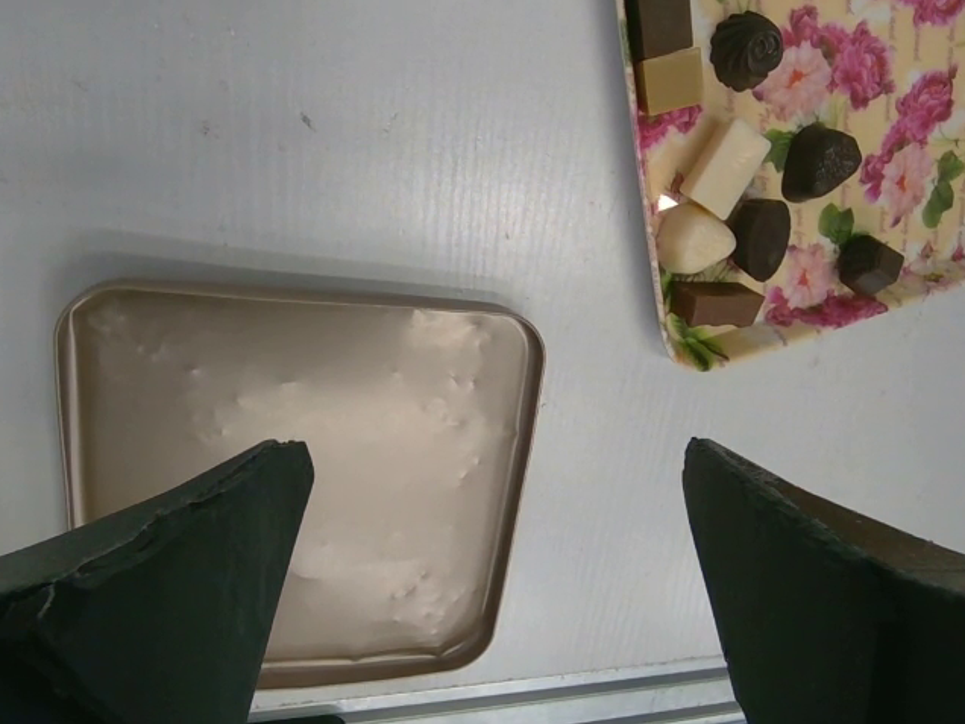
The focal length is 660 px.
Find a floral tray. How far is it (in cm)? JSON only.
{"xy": [915, 73], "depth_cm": 29.7}
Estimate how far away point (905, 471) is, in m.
0.39
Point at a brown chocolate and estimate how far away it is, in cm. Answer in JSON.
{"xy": [709, 302], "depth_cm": 28.6}
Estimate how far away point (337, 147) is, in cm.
24.5
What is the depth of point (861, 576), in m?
0.08
